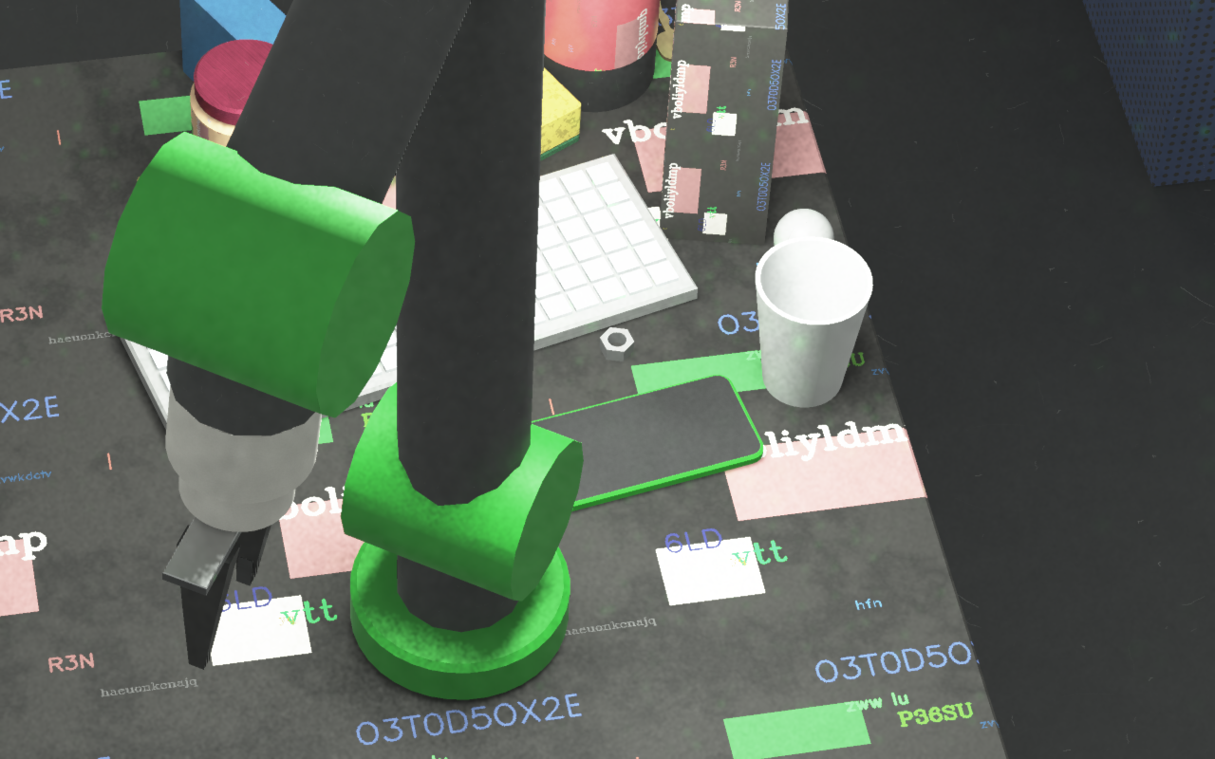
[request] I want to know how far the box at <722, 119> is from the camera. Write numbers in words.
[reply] Two hundred seventy-one centimetres
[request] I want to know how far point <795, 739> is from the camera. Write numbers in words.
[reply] Two hundred fifty-four centimetres
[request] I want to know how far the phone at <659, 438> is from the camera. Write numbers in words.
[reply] Two hundred sixty-eight centimetres
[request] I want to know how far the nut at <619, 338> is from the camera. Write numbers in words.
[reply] Two hundred seventy-three centimetres
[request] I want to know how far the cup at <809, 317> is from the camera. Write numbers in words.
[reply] Two hundred seventy-two centimetres
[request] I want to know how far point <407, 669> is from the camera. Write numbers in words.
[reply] Two hundred fifty-three centimetres
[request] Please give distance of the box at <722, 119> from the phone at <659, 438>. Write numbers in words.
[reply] Twenty-one centimetres
